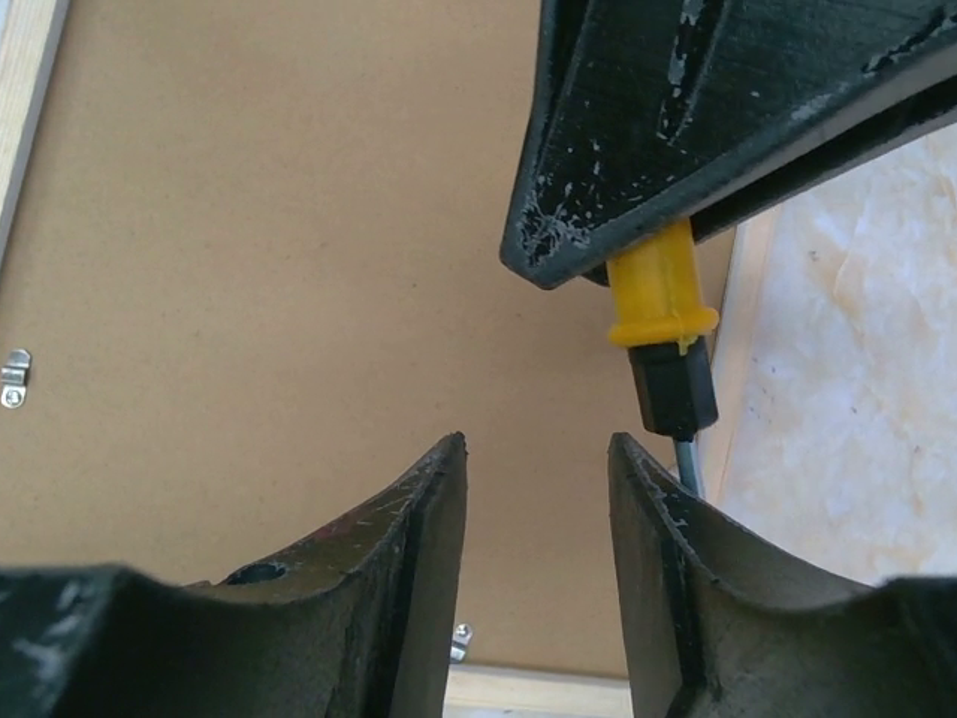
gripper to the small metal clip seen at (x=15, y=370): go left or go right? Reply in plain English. Left, as far as I can tell.
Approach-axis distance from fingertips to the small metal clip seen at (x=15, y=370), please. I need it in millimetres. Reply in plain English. About 84mm, forward only.
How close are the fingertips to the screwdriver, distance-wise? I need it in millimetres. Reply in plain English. I estimate 56mm.
